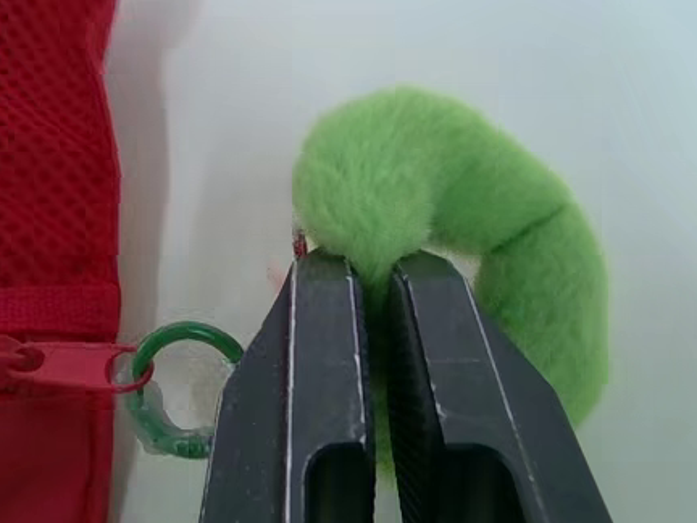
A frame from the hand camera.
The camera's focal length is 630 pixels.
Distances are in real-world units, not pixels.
From the point at x=388, y=246 to the point at x=162, y=330 it is 4.4 centimeters.
The point at x=102, y=251 and the point at x=544, y=355 are 8.4 centimeters apart.
The camera sees the point at x=52, y=354 at a depth of 10.4 centimeters.
The range from the camera to the point at x=378, y=210 is 9.0 centimeters.
Relative to the camera, the point at x=388, y=246 sits at a depth of 8.8 centimeters.
From the viewpoint of this photo, the point at x=365, y=131 is 9.7 centimeters away.
Measured from the camera, the point at x=162, y=330 is 10.6 centimeters away.
Of the point at x=102, y=251 and the point at x=544, y=355, nearest the camera position is the point at x=544, y=355.
